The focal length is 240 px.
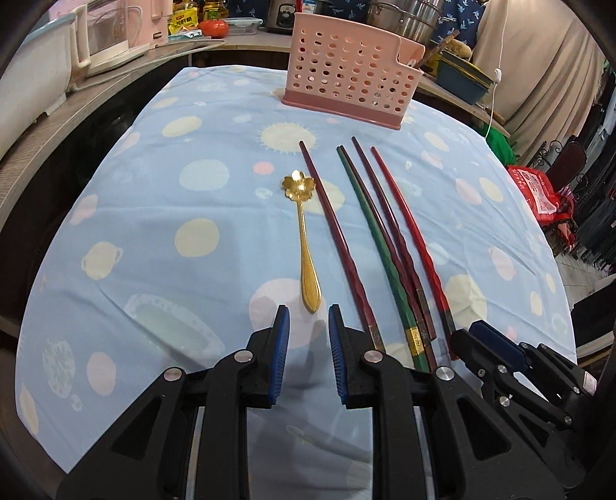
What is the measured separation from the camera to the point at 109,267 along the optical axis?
134 mm

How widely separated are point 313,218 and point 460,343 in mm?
147

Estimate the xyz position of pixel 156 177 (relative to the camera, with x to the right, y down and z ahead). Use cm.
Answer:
(-14.7, -7.0, 18.8)

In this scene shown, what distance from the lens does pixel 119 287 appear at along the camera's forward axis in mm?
129

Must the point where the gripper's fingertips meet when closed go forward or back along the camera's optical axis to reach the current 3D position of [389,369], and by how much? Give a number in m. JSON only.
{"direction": "back", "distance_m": 0.061}

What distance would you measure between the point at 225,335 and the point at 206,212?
0.321 ft

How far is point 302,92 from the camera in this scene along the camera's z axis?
0.285 metres

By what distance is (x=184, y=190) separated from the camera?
184 mm

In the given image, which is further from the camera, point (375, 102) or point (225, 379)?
point (375, 102)

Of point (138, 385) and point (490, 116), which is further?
point (490, 116)

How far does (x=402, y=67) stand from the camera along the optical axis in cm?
22.9

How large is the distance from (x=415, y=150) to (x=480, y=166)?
16.7 cm

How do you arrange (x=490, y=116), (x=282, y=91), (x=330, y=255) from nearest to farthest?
1. (x=330, y=255)
2. (x=282, y=91)
3. (x=490, y=116)

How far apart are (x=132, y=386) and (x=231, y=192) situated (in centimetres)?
16.9

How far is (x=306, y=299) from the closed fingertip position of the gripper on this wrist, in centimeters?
1.9

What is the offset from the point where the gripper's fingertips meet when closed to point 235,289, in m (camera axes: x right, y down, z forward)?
(-0.047, -0.009, 0.017)

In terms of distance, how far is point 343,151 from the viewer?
0.246 meters

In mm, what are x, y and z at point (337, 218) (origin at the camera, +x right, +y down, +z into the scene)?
(24, -26, 194)

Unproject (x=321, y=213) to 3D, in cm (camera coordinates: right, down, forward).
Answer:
(1.1, -3.0, 19.4)

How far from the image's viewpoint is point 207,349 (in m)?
0.123

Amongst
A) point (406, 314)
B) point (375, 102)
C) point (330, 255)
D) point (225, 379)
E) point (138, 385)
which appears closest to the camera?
point (225, 379)

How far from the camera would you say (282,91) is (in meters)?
0.326

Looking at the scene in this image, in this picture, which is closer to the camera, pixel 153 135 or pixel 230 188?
pixel 230 188

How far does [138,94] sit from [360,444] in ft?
2.365

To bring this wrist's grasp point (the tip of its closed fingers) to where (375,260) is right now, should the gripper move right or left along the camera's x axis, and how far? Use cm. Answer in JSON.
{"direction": "right", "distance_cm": 5.2}

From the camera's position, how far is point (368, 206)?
0.204 m

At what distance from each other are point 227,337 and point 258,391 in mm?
72
